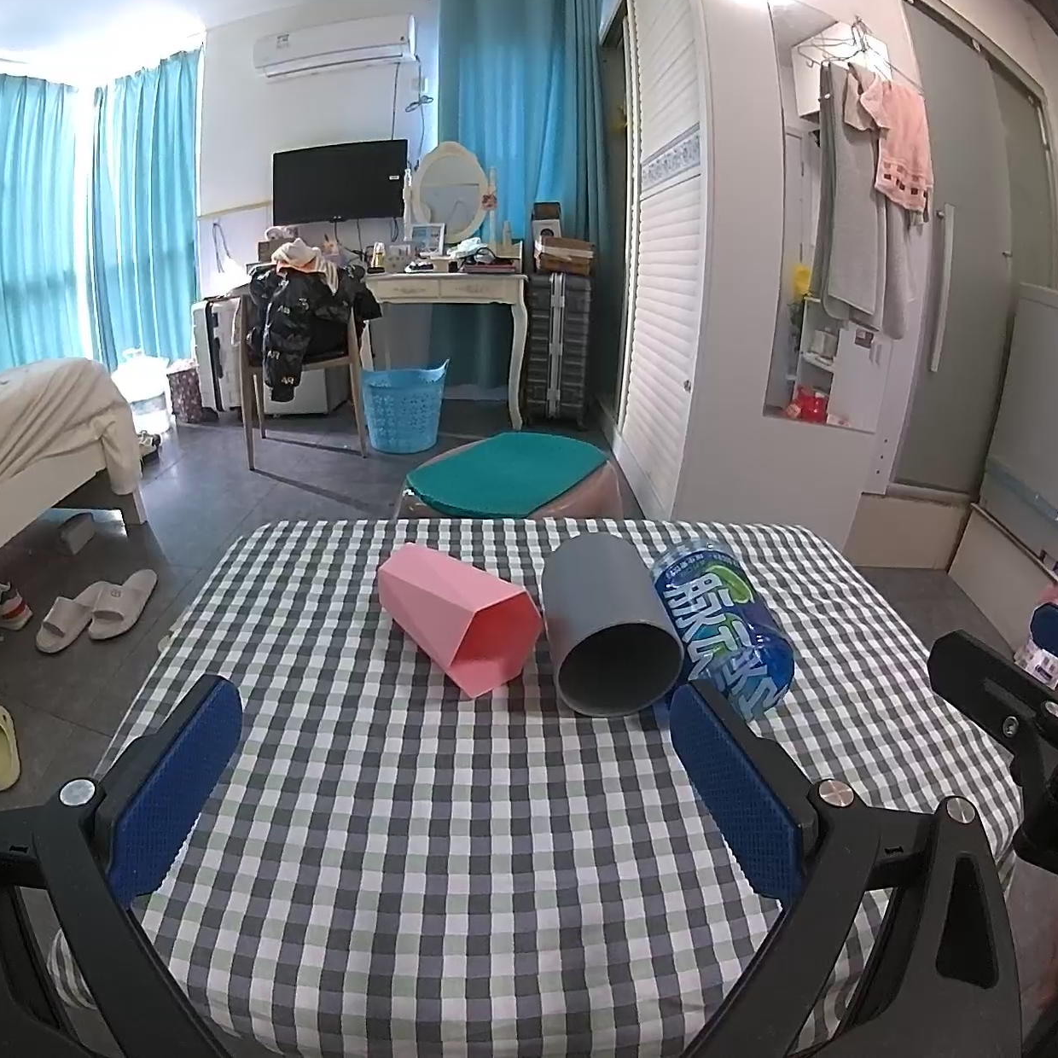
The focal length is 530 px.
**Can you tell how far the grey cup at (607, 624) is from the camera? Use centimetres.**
25.7 centimetres

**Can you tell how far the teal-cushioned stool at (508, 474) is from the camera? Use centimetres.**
69.8 centimetres

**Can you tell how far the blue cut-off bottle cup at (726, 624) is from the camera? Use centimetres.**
25.6 centimetres

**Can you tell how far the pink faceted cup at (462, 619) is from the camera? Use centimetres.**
27.0 centimetres

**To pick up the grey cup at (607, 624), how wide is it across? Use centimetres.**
6.6 centimetres

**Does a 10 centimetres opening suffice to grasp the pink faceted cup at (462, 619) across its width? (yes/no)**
yes

